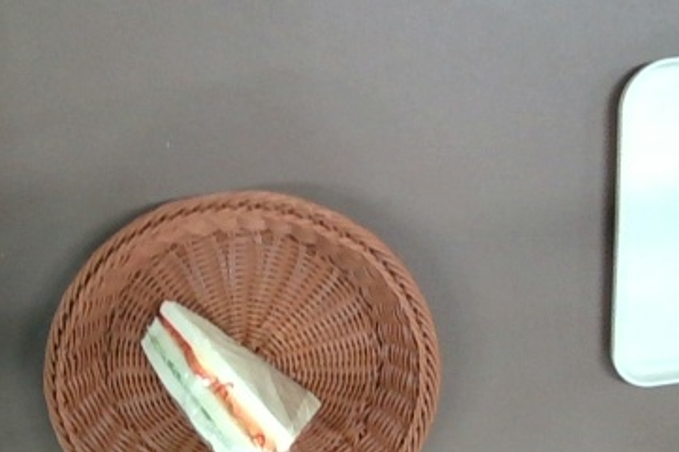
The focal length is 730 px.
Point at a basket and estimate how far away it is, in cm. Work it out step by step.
Pixel: (106, 434)
Edge pixels: (44, 370), (439, 370)
Size in pixels = 439 − 44 = 395 px
True size ≈ 29.0 cm
Distance from the camera = focal length × true size ÷ size in pixels = 730 × 29.0 ÷ 395 = 53.6 cm
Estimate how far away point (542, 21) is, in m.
0.52
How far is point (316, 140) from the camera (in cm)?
54.3
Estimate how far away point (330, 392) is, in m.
0.59
